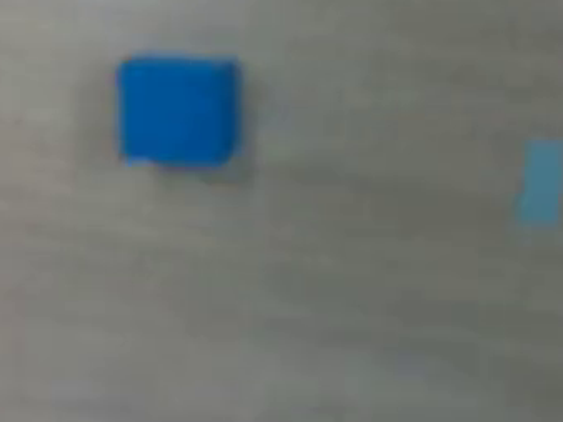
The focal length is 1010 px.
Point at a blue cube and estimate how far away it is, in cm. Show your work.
Location: (180, 109)
Edges: (117, 111), (242, 111)
Span in pixels = 242 - 117 = 125 px
Actual span ≈ 3.3 cm
Depth = focal length * actual span / span in pixels = 1010 * 3.3 / 125 = 26.7 cm
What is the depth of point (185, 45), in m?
0.273
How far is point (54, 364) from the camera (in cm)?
29.9
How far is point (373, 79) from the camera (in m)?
0.273
